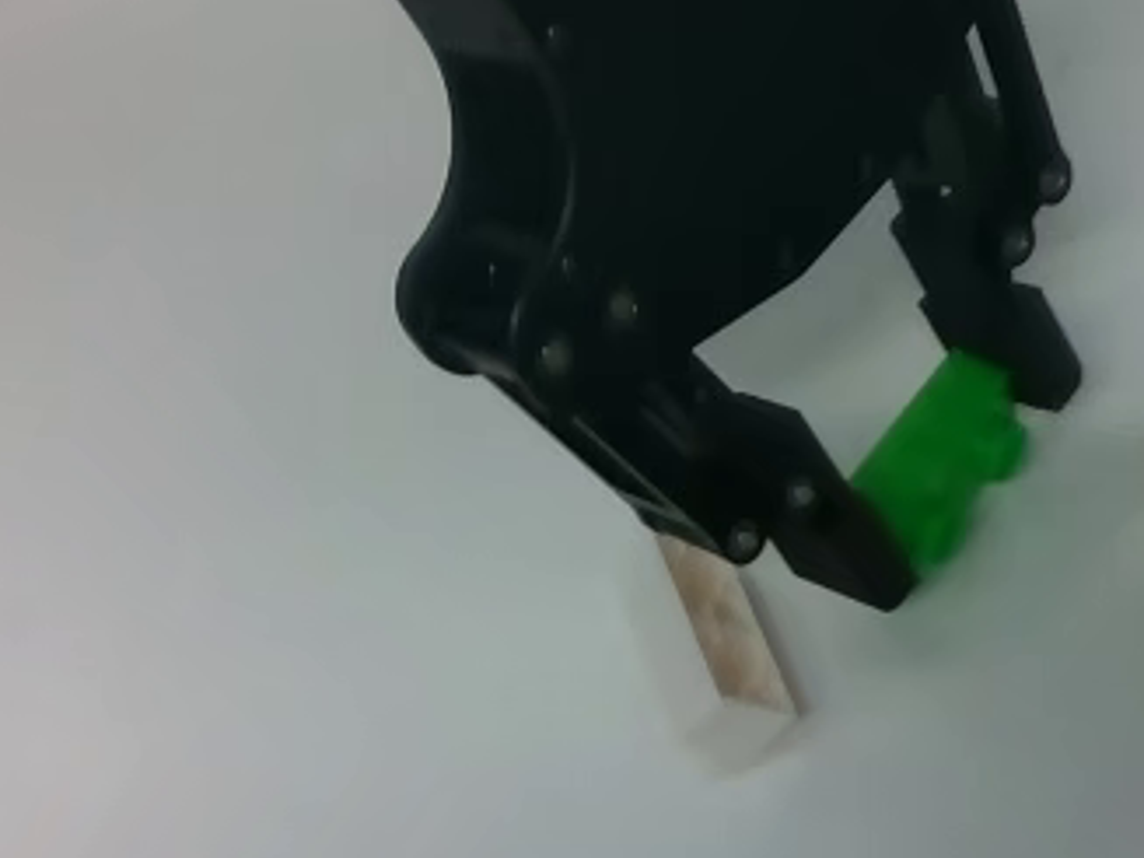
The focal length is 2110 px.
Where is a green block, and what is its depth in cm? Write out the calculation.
Pixel: (956, 443)
Endpoints: (898, 422), (980, 487)
Apparent size = √((980 − 898)² + (487 − 422)²) = 105 px
Physical size ≈ 1.5 cm
Distance = focal length × physical size / apparent size = 2110 × 1.5 / 105 = 30.1 cm
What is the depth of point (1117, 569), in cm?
29.3
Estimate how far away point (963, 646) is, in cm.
29.2
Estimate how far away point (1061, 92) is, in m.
0.344
